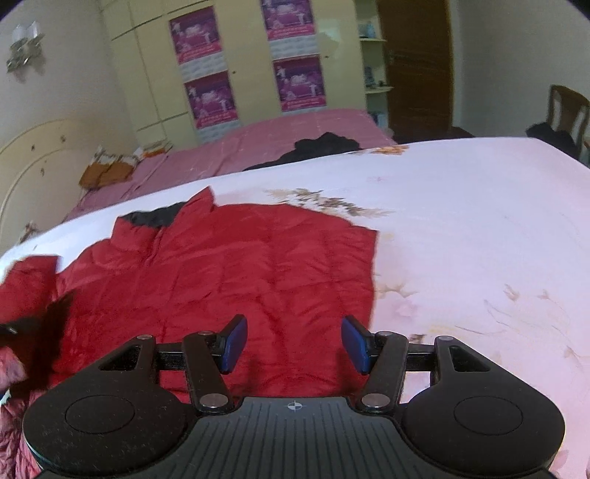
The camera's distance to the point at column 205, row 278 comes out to twelve inches.
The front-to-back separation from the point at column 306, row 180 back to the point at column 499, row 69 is forty-two inches.
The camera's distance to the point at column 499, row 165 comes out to sixteen inches.
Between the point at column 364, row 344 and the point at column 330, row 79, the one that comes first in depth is the point at column 364, row 344.
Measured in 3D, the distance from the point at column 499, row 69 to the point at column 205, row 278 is one hundred nine inches.
